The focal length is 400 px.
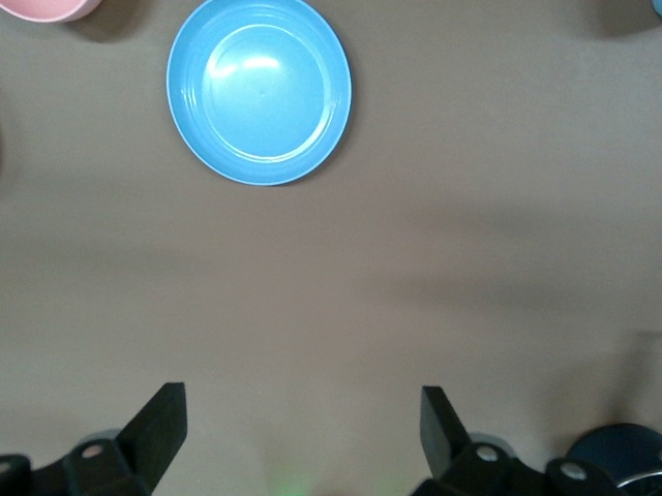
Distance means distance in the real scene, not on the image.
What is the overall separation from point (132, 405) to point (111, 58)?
0.48 meters

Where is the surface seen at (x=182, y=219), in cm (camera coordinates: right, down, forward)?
(-18.9, -3.8, 50.0)

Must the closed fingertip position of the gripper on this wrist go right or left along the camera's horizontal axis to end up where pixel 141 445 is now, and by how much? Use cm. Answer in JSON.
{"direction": "left", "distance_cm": 4.5}

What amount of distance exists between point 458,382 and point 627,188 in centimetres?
32.1

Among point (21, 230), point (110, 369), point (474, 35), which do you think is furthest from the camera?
point (110, 369)

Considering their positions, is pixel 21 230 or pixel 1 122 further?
pixel 21 230

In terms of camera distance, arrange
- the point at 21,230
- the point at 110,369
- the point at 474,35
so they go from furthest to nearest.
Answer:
the point at 110,369 > the point at 21,230 > the point at 474,35

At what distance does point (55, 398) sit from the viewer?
59.9cm

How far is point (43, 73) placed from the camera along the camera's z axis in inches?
17.87

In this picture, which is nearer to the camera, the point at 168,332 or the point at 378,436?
the point at 168,332

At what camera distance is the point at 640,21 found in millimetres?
410

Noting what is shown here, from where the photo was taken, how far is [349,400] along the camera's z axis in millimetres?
574

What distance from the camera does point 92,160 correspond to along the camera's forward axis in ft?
1.58

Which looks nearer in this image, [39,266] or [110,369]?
[39,266]

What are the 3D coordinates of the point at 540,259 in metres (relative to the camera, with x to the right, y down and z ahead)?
(0.257, 0.013, 0.494)

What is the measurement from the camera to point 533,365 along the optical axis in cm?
54.2

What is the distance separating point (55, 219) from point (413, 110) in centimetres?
46.5

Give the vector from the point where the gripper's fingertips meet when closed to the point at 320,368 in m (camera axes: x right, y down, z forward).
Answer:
(-0.008, 0.106, 0.396)

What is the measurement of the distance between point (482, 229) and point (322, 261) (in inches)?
7.91

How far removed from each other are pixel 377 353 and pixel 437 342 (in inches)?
3.23

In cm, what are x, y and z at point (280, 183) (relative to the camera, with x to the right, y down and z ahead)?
(-6.0, -7.6, 45.8)

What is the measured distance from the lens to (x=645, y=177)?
1.502ft

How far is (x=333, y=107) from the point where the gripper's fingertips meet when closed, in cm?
34.9

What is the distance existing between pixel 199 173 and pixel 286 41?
180 mm

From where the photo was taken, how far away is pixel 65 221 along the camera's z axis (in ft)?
1.67

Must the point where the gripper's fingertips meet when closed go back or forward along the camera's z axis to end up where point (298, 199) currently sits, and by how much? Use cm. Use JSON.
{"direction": "forward", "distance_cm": 32.2}

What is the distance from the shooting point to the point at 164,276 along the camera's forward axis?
1.726 ft
